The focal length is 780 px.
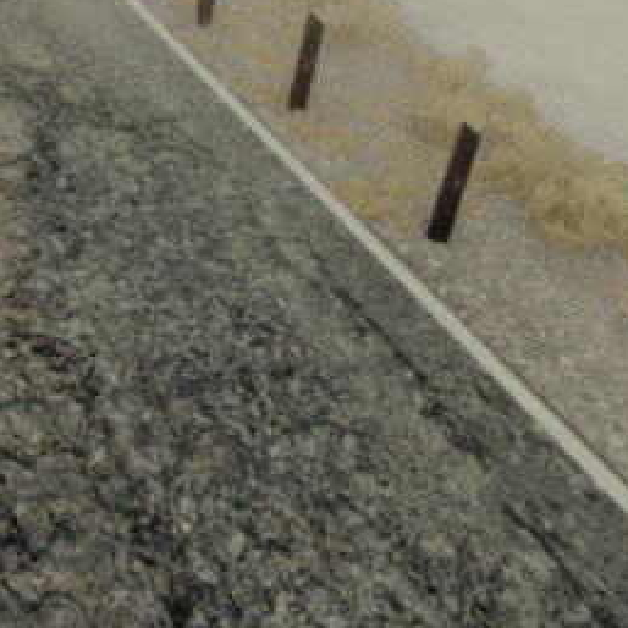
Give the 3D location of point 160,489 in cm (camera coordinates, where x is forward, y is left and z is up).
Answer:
(366, 60, -69)

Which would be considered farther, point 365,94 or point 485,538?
point 365,94

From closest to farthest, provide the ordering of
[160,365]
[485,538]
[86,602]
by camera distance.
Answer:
1. [86,602]
2. [485,538]
3. [160,365]

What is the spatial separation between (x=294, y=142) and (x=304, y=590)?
4800 millimetres

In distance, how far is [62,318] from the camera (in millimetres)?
4416

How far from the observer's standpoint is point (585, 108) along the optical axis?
38.2 ft

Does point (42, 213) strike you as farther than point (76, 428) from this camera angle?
Yes

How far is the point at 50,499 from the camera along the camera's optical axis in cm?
354

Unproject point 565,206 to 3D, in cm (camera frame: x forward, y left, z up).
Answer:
(709, -238, 101)

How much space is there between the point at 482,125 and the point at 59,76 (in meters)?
4.20

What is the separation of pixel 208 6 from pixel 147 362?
22.0 feet

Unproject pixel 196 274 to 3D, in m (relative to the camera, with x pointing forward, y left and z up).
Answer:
(5.01, 0.68, 0.28)

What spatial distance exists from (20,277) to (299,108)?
4160 mm

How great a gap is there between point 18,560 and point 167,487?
0.60 meters

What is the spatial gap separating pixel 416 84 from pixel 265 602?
771cm

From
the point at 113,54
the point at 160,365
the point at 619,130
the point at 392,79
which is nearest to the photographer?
the point at 160,365

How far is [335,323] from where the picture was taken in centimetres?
491

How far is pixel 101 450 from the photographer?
12.4 ft

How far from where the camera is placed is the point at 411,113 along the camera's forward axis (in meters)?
8.33

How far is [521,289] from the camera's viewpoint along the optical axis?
240 inches

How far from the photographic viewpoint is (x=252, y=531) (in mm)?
3579

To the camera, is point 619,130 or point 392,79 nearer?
point 392,79

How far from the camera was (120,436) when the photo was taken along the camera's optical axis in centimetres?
386
